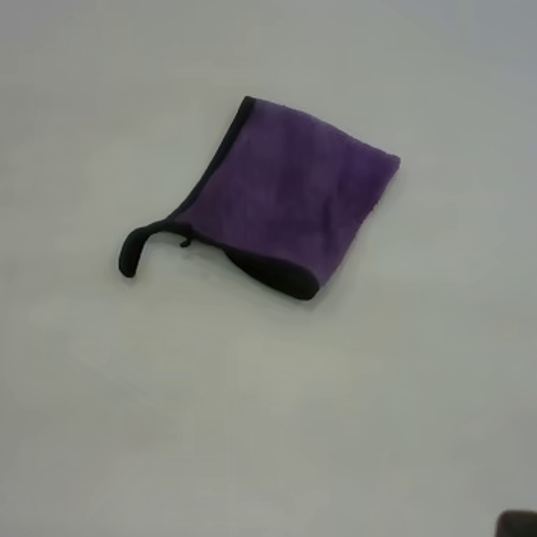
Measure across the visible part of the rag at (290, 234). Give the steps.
Real size ≈ 10.5 cm
Edges: (200, 179), (339, 264)
Size in pixels = √((339 - 200)² + (264 - 179)²) = 163 px
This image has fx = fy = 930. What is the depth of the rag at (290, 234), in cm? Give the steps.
Distance from the camera = focal length × real size / size in pixels = 930 × 10.5 / 163 = 59.9 cm
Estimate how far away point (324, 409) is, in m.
0.512
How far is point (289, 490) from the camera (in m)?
0.488
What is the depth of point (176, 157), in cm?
59.4
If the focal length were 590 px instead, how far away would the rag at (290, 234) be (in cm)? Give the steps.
Distance from the camera = focal length × real size / size in pixels = 590 × 10.5 / 163 = 38.0 cm
